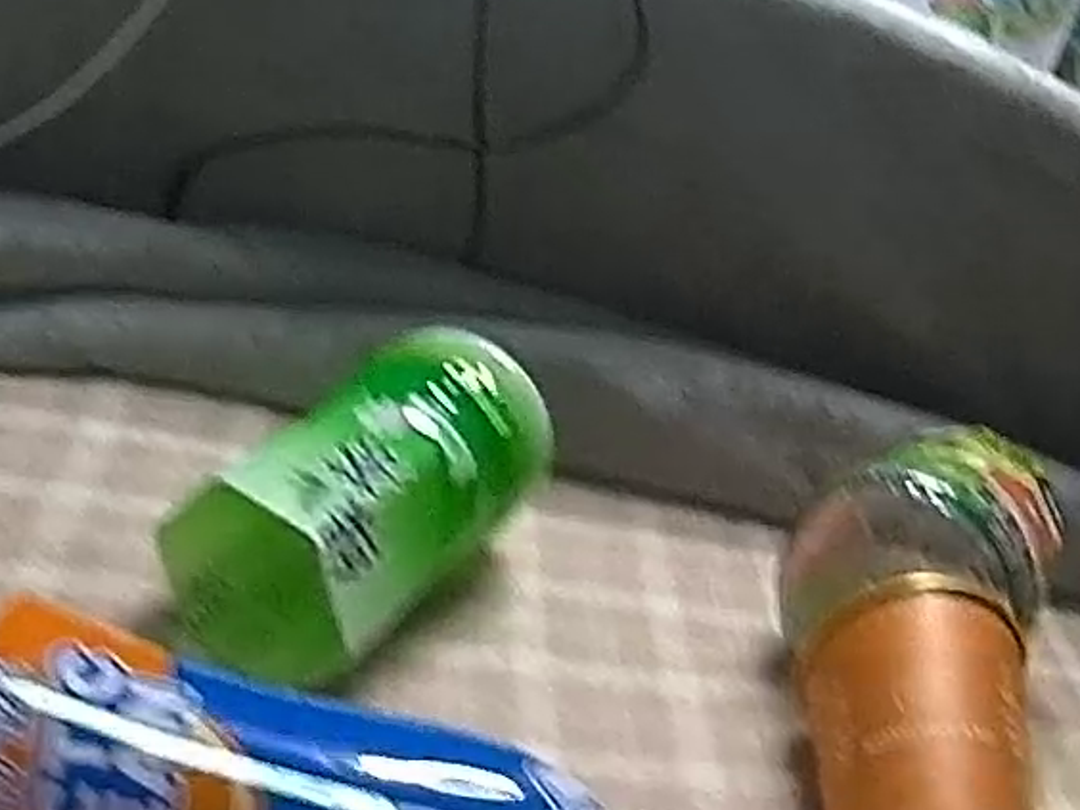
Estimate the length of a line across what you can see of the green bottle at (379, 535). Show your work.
Real size ≈ 5.7 cm
Endpoints: (293, 425), (426, 595)
Size in pixels = √((426 − 293)² + (595 − 425)²) = 216 px
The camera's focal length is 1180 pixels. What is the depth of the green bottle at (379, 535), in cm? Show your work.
Depth = focal length × real size ÷ size in pixels = 1180 × 5.7 ÷ 216 = 31.1 cm
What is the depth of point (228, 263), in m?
0.406
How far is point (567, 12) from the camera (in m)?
0.373
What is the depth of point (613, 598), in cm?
38.5
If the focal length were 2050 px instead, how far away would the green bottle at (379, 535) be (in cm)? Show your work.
Depth = focal length × real size ÷ size in pixels = 2050 × 5.7 ÷ 216 = 54.1 cm
